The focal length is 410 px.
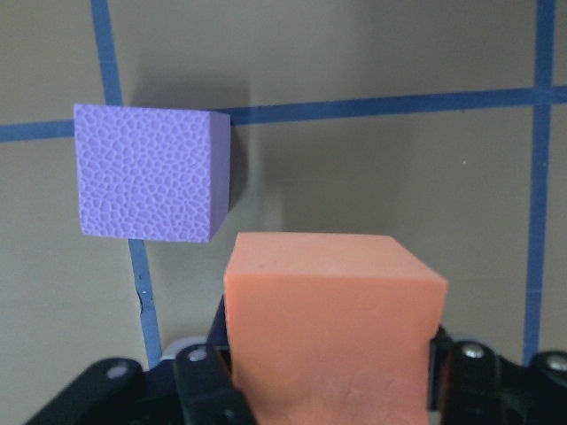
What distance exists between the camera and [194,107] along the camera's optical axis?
0.776ft

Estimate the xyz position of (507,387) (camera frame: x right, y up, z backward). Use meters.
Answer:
(0.052, -0.042, -0.098)

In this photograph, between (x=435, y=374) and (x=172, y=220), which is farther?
(x=172, y=220)

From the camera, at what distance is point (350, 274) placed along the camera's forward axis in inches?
4.40

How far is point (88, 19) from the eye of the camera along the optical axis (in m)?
0.228

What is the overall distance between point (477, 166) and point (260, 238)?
15.5 centimetres

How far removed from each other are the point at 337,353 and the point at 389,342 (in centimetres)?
1.5

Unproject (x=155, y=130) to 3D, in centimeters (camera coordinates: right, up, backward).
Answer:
(-5.7, 3.4, -17.4)

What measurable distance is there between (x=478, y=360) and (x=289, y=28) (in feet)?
0.626

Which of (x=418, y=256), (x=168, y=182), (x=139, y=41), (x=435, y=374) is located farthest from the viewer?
(x=418, y=256)

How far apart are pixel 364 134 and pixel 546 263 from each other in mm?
137

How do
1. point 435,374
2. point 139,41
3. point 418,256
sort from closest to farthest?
point 435,374
point 139,41
point 418,256

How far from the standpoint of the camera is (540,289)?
254 millimetres

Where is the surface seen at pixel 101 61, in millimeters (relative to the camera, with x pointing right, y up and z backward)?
(-107, 85, -233)

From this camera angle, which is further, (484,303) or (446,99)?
(484,303)

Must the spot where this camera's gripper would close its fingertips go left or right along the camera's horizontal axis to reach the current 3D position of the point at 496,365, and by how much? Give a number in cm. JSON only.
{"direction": "right", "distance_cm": 3.9}

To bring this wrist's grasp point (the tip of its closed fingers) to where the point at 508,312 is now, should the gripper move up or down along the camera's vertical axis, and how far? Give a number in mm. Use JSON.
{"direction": "down", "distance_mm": 25}

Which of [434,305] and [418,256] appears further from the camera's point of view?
[418,256]

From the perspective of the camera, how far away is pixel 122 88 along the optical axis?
0.235m

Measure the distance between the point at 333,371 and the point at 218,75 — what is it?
0.579 ft

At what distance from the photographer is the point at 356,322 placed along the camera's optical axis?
112mm

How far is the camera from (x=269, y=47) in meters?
0.229

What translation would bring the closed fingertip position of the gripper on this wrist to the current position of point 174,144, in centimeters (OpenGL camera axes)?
(-6.1, 6.7, -1.6)

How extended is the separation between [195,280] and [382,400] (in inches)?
6.50

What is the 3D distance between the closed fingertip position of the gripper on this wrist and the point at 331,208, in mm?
97

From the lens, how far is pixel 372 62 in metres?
0.229

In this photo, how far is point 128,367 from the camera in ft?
0.339
